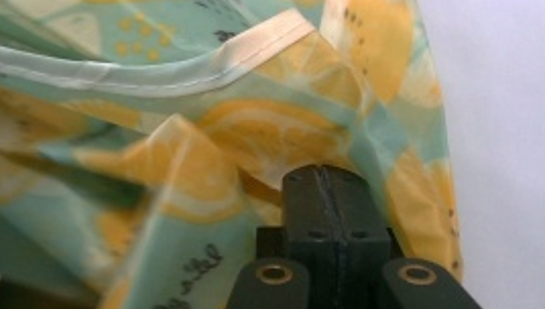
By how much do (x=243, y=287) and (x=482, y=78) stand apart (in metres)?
0.113

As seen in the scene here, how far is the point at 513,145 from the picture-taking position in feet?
0.423

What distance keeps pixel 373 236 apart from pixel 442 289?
0.046 feet

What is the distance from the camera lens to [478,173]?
0.413 feet

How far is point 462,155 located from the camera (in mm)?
129

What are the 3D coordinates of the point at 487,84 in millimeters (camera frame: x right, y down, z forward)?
(68, -22, 139)

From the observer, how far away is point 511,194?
12.2 centimetres

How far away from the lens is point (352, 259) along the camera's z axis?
0.235ft

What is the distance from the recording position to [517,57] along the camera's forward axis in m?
0.142

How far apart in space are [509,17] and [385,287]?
126 mm

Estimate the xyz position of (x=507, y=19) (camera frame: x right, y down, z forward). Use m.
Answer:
(0.079, -0.046, 0.149)

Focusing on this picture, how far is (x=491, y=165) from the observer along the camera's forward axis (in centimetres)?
12.7

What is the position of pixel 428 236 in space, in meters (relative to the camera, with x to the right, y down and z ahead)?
(0.031, 0.016, 0.086)

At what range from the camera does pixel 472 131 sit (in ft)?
0.432

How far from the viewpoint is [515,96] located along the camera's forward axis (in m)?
0.136
